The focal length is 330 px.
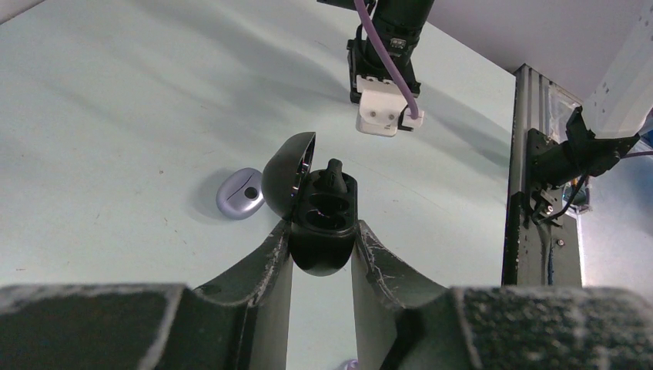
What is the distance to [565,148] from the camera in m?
0.535

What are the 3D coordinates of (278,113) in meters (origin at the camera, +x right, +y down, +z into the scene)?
(-0.070, -0.099, 0.459)

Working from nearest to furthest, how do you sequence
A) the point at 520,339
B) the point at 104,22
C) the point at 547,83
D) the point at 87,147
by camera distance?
the point at 520,339 → the point at 87,147 → the point at 104,22 → the point at 547,83

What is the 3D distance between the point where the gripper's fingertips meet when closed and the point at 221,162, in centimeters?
28.3

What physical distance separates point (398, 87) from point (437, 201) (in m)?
0.195

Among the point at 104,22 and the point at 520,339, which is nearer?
the point at 520,339

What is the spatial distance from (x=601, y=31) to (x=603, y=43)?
0.091ft

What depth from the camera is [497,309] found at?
3.3cm

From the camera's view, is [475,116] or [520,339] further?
[475,116]

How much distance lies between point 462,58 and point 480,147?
225mm

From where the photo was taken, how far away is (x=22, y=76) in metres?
0.363

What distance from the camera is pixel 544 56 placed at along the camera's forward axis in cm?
73.4

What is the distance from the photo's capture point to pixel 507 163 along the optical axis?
0.583m

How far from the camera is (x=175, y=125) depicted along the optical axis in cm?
39.9

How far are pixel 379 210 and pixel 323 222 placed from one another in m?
0.333

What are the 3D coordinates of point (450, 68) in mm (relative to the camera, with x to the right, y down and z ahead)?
(241, -230, 653)

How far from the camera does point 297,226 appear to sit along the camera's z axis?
116mm

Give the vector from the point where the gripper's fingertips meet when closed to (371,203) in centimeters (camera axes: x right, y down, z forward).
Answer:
(5.9, 0.5, 29.6)

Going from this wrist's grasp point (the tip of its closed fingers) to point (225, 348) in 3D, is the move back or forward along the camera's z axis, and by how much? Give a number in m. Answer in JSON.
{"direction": "back", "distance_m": 0.098}

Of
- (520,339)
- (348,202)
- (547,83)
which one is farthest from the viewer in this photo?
(547,83)

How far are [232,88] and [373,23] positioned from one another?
206 mm

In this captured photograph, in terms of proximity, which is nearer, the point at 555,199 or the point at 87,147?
the point at 87,147

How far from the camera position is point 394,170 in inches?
19.07

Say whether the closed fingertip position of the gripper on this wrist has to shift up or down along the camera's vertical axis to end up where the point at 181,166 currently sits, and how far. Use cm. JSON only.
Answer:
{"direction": "up", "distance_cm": 4.1}

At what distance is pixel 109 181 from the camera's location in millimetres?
344

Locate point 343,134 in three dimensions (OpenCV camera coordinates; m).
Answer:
(0.022, -0.074, 0.481)

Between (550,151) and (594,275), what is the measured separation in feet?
0.694
